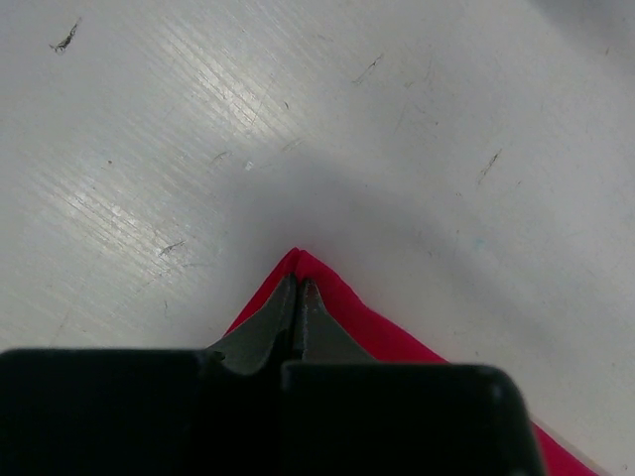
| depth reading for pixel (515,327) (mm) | 182 |
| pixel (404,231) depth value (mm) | 164 |
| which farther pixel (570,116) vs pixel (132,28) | pixel (570,116) |
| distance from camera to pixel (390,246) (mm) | 164 |
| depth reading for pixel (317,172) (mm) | 153 |
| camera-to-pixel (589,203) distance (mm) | 175 |
